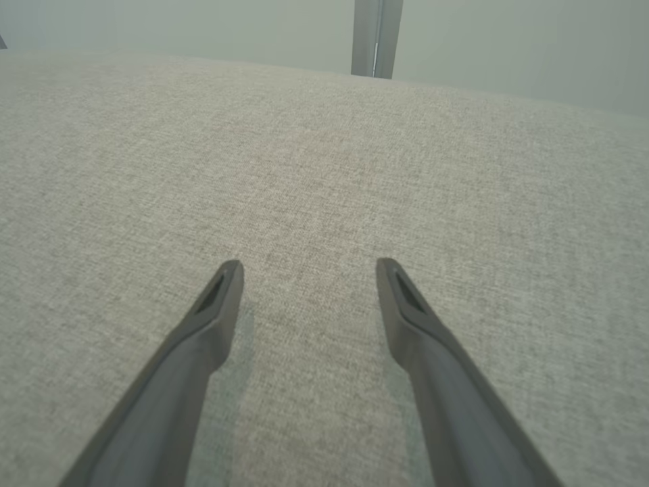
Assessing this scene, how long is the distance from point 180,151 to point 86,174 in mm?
51

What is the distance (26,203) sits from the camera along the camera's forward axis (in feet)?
0.483

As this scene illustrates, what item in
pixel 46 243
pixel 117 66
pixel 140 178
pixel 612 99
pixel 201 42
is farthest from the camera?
pixel 201 42

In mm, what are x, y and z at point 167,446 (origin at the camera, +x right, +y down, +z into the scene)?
(-29, 37, 57)

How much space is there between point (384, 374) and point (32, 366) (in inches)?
4.48

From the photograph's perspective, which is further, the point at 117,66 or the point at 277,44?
the point at 277,44

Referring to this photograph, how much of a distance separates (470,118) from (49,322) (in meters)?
0.236

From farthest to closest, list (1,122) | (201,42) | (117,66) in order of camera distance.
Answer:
(201,42) > (117,66) > (1,122)

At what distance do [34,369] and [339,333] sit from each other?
0.100m

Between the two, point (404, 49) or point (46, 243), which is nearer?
point (46, 243)

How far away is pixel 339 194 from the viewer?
0.503 ft

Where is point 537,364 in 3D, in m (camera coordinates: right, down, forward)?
(0.065, 0.037, 0.105)

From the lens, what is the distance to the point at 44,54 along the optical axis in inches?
12.10

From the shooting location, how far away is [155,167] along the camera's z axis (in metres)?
0.167

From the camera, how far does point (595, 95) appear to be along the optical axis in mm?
471

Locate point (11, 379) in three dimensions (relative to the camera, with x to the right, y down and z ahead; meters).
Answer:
(-0.101, 0.044, 0.095)

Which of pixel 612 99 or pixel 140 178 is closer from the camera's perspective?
pixel 140 178

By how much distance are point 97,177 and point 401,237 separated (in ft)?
0.505

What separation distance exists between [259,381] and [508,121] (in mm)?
205

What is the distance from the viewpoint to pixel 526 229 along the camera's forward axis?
143 mm

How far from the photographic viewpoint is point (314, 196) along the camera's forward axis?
152 millimetres

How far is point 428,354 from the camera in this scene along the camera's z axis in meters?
0.078

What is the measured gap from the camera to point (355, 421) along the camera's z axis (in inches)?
3.64
